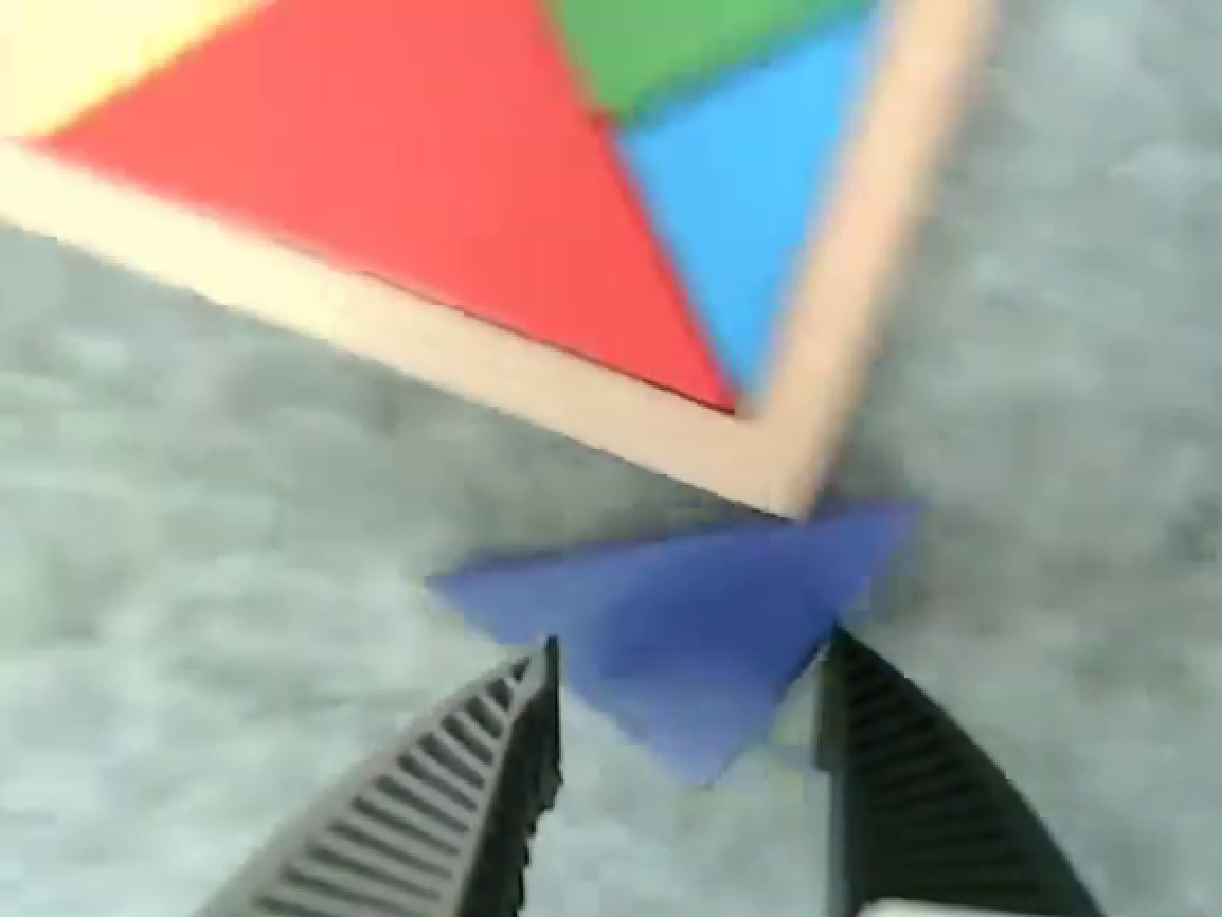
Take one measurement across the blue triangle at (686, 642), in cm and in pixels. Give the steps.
Physical size ≈ 3.1 cm
Edges: (671, 539), (708, 780)
Size in pixels = √((708 - 671)² + (780 - 539)²) = 244 px
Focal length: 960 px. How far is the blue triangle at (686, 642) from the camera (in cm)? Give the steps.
Depth = focal length · physical size / size in pixels = 960 · 3.1 / 244 = 12.2 cm
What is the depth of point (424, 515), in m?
0.129
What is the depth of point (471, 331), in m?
0.118
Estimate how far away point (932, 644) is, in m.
0.126
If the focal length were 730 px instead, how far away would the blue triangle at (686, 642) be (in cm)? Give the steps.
Depth = focal length · physical size / size in pixels = 730 · 3.1 / 244 = 9.3 cm
